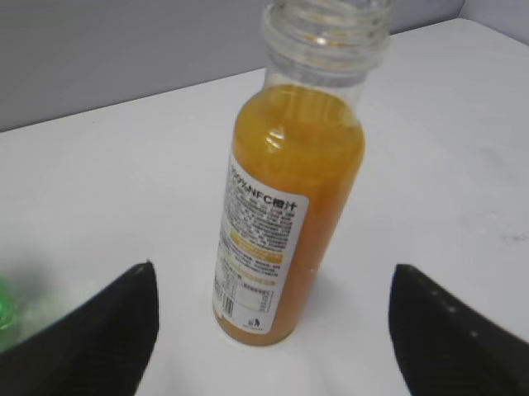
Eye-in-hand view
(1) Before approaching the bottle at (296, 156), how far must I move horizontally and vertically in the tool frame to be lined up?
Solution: Right: 0.008 m and up: 0.034 m
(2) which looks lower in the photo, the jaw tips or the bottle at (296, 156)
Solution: The jaw tips
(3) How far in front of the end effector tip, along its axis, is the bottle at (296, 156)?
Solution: 0.032 m
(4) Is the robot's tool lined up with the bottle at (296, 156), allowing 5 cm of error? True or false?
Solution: True
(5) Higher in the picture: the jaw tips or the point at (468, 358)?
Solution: The jaw tips
